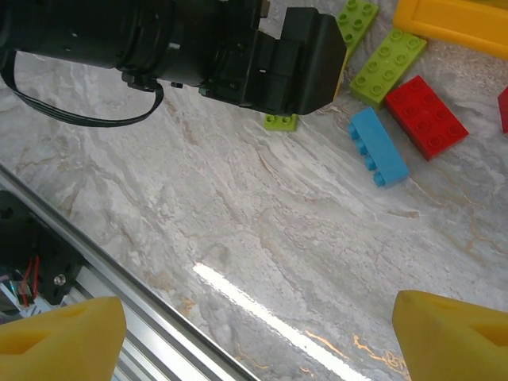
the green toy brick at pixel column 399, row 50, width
About 3.3 cm.
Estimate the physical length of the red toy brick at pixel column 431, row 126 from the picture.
About 6.3 cm.
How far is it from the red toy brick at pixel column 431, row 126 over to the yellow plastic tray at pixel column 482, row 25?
About 7.7 cm.
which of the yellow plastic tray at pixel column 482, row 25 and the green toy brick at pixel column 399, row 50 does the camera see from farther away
The green toy brick.
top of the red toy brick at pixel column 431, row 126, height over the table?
About 2.2 cm.
